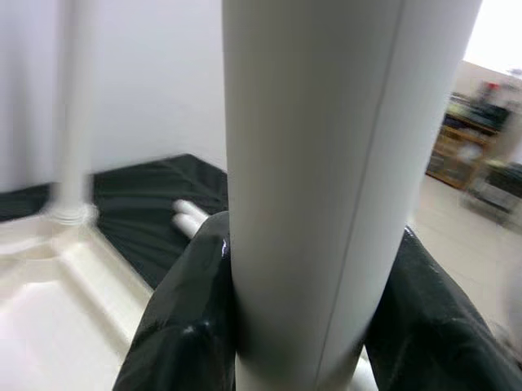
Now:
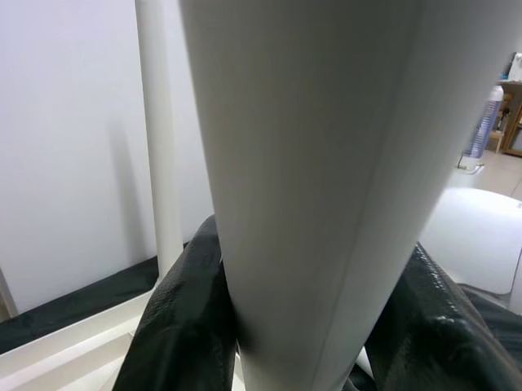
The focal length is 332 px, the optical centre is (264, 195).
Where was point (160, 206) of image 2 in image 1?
[68, 118]
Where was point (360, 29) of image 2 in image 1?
out of view
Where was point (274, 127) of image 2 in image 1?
out of view
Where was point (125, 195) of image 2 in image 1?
[15, 104]
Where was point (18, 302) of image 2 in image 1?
out of view
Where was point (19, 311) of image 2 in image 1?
out of view
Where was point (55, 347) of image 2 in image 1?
out of view
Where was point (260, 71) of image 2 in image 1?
out of view
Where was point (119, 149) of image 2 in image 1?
[14, 44]
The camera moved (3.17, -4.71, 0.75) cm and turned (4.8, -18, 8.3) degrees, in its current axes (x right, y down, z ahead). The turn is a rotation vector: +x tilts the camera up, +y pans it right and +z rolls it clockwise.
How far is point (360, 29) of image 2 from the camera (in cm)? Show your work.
In image 1: out of view, so can't triangulate
Depth: about 4.4 cm
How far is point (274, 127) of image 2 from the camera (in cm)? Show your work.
In image 1: out of view, so can't triangulate
Depth: about 5.4 cm
